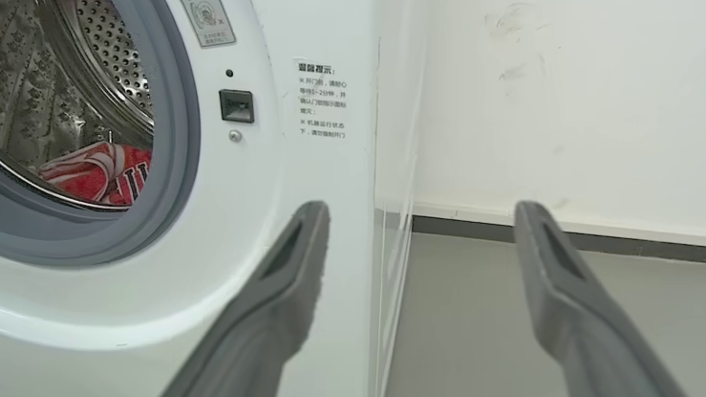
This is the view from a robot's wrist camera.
farther of the surface at (633, 235) and the surface at (335, 277): surface at (633, 235)
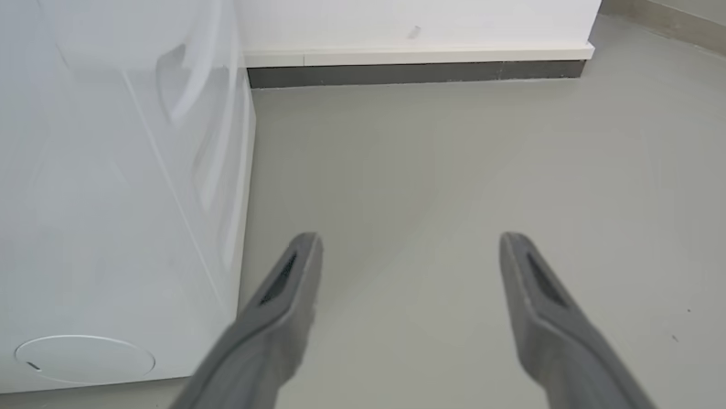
farther of the surface at (168, 295) and the surface at (317, 364): surface at (317, 364)
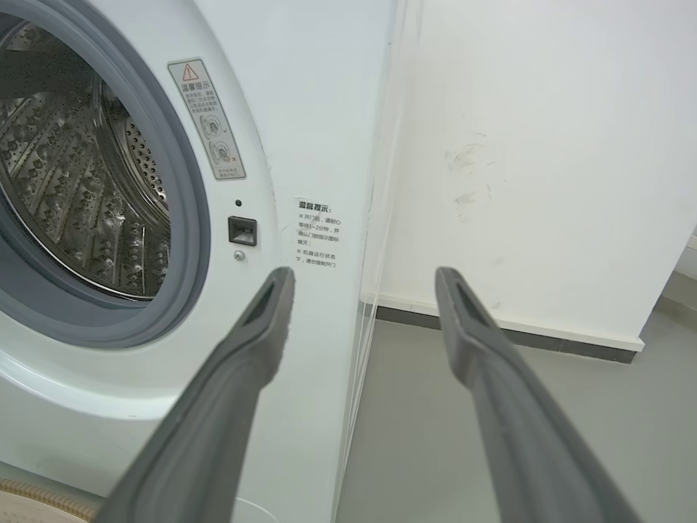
farther of the surface at (16, 456) and the surface at (624, 317): surface at (624, 317)
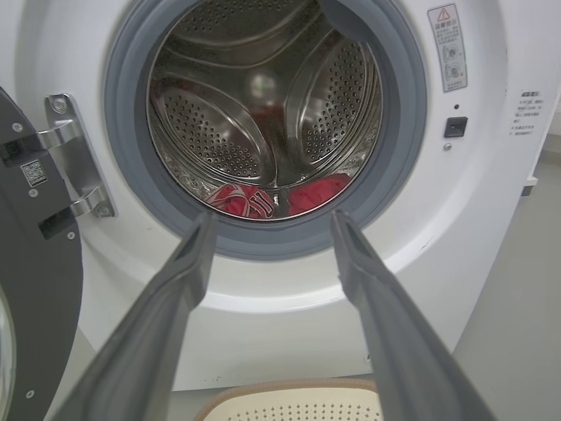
farther of the surface at (505, 280) and the surface at (142, 168): surface at (505, 280)
